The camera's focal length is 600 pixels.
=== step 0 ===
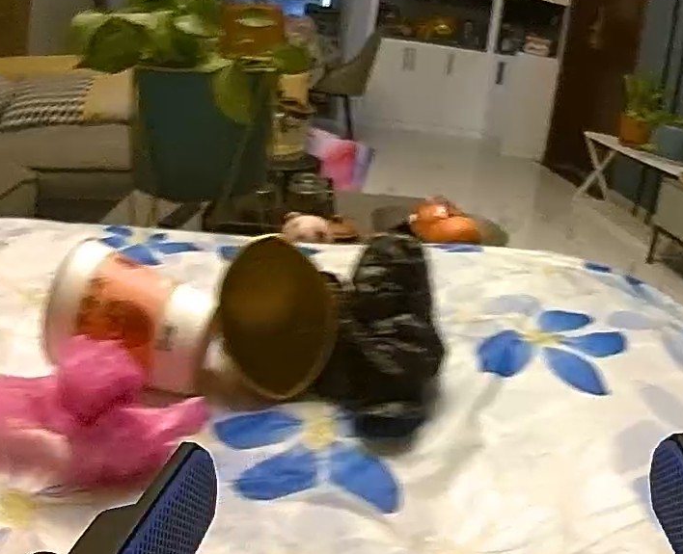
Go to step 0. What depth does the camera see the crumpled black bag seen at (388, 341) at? The depth is 0.29 m.
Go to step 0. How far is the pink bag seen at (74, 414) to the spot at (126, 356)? Just about 0.04 m.
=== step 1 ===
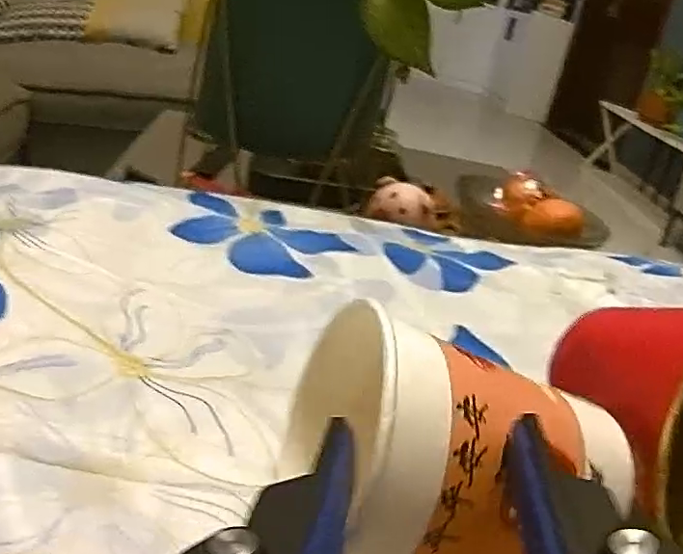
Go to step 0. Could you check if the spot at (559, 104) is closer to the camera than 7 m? yes
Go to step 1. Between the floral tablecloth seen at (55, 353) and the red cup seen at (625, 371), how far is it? It comes to 0.18 m.
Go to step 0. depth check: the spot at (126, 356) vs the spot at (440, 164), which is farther It's the spot at (440, 164).
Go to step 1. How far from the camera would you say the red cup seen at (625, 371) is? Looks like 0.15 m.
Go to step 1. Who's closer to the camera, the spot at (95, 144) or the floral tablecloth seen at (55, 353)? That would be the floral tablecloth seen at (55, 353).
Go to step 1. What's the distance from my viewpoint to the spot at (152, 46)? About 1.65 m.
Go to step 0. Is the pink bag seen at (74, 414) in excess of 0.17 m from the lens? yes
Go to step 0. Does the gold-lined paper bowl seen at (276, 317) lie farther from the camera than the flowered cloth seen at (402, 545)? yes
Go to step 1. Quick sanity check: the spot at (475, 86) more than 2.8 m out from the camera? yes
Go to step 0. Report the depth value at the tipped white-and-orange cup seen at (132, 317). Its depth is about 0.27 m.
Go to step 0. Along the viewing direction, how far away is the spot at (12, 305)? It's roughly 0.34 m from the lens.
